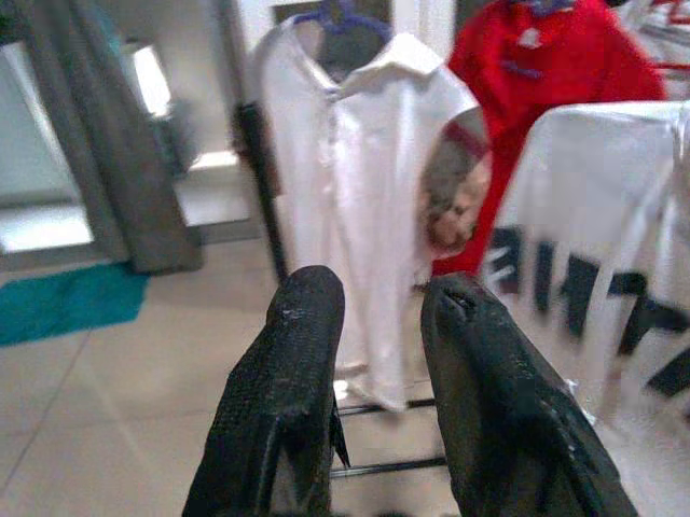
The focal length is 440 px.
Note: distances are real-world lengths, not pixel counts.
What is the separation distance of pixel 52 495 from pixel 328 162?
0.87 meters

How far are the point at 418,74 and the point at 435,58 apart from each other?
0.081ft

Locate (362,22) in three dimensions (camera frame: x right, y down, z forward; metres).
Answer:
(0.016, -0.248, 0.457)

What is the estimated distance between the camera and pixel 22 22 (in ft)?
3.02

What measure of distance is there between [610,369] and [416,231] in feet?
0.79

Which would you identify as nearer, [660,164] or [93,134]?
[660,164]

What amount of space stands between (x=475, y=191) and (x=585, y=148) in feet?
0.40

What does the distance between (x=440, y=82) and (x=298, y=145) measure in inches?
8.38

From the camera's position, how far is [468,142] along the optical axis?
0.43 meters

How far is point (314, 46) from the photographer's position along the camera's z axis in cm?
50.6

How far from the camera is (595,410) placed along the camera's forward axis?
15.54 inches

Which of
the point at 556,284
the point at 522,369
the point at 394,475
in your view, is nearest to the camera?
the point at 522,369

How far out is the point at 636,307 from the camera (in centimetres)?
34.1

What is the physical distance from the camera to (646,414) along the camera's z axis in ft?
1.20

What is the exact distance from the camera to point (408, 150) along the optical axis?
1.551ft

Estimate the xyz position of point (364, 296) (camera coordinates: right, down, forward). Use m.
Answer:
(0.024, 0.055, 0.603)

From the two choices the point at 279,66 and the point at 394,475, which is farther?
the point at 394,475

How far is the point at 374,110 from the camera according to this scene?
18.91 inches

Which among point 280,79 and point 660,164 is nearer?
point 660,164

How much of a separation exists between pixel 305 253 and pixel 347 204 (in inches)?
4.85

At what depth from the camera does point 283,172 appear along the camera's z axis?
604 mm

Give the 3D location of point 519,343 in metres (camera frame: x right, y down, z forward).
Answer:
(0.027, 0.014, 0.069)

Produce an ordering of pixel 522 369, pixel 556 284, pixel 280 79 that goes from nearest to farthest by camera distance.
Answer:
pixel 522 369
pixel 556 284
pixel 280 79
